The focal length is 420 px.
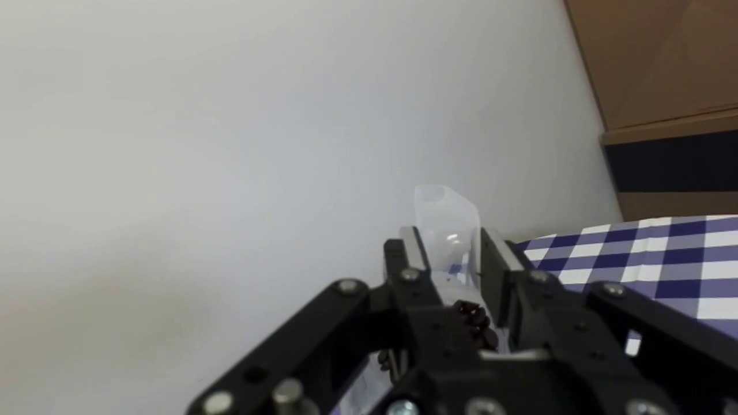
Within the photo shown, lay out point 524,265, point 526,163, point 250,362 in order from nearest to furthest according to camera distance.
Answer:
point 250,362
point 524,265
point 526,163

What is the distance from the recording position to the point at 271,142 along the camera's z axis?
2.020 ft

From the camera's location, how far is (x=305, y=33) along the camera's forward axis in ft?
2.121

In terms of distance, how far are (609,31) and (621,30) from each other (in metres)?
0.031

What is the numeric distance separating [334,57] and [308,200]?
9.25 inches

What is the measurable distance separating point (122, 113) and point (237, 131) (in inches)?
5.46

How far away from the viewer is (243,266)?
59.7cm

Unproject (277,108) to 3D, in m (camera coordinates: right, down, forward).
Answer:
(-0.134, -0.145, 0.620)

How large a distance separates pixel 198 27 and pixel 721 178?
4.159ft

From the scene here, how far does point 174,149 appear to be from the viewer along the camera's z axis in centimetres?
53.5

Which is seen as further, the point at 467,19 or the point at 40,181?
the point at 467,19

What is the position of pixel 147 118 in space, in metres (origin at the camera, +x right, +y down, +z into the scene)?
(-0.269, -0.109, 0.515)

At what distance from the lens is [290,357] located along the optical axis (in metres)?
0.091

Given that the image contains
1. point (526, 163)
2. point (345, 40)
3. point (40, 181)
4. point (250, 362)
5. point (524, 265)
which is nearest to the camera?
point (250, 362)

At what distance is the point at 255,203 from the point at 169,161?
0.413 ft

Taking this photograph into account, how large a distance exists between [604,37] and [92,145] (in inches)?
46.60

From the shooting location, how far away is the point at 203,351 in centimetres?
56.4

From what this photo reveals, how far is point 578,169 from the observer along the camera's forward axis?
1165 millimetres

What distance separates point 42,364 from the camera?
0.459 meters

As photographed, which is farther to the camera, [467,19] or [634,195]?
[634,195]

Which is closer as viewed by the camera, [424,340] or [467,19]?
[424,340]

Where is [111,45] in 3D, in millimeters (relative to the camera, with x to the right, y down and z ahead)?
(-297, -188, 491)

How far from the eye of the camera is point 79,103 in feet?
1.550
